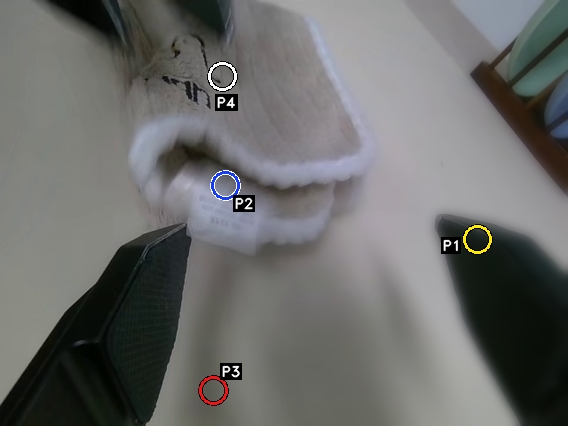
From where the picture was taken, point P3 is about 5 inches away.
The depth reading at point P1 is 3 inches.
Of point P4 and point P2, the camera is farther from point P4.
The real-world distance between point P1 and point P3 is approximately 4 inches.
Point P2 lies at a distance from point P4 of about 2 inches.
